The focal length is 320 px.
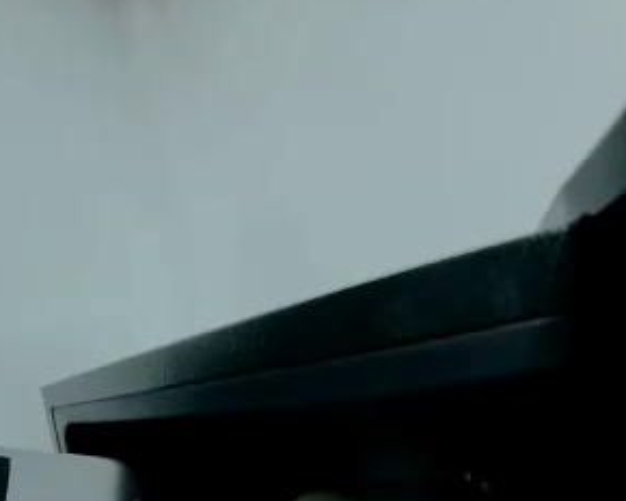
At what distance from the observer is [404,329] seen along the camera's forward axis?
0.085 m

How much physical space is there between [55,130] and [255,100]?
17.79 inches

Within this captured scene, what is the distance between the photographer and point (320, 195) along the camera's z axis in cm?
61.9

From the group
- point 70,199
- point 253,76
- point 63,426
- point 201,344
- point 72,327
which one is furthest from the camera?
point 253,76

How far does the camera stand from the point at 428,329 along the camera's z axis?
83 millimetres

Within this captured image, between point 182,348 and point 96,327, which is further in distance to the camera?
point 96,327

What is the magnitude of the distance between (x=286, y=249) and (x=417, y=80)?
373 mm

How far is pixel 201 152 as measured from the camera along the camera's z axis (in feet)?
2.485

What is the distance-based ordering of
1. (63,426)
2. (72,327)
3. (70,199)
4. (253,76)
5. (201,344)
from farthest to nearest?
(253,76)
(70,199)
(72,327)
(63,426)
(201,344)

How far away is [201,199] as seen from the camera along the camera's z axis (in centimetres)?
74.0

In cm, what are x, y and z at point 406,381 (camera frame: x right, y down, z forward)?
(2.6, 3.3, 8.3)

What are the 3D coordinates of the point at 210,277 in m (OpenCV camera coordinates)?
(-0.223, 0.053, 0.699)

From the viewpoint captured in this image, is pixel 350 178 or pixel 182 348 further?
pixel 350 178

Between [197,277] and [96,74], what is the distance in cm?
67.8

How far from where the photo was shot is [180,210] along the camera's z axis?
763 mm

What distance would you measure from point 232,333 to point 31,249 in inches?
23.44

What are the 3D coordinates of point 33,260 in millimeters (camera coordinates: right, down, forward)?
(-491, -17, 461)

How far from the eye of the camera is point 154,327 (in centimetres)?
62.4

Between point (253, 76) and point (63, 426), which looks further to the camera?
point (253, 76)

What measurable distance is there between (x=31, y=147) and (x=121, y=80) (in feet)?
1.442

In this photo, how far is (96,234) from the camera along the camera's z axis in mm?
599

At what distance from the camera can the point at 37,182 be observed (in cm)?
53.2

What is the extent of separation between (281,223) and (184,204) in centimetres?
27.5
